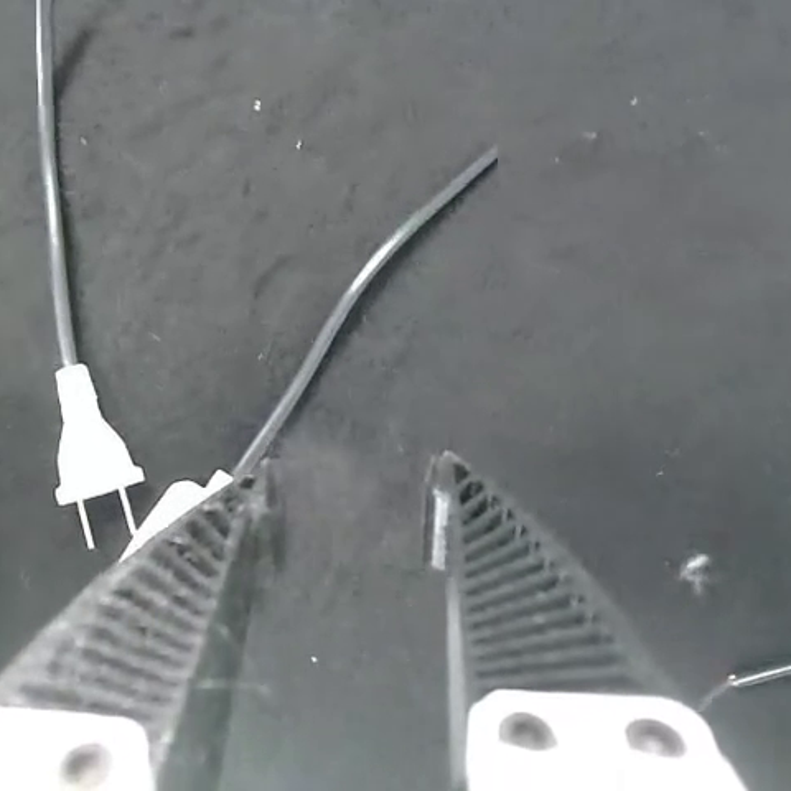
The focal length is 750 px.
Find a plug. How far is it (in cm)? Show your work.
Position in the image: (96, 465)
Edge pixels: (58, 456), (129, 456)
Apparent size = 129 - 58 = 71 px
True size ~ 2.1 cm
Depth = focal length * true size / apparent size = 750 * 2.1 / 71 = 22.2 cm
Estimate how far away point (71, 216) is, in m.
0.232
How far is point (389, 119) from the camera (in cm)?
23.7
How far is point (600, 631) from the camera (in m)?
0.092
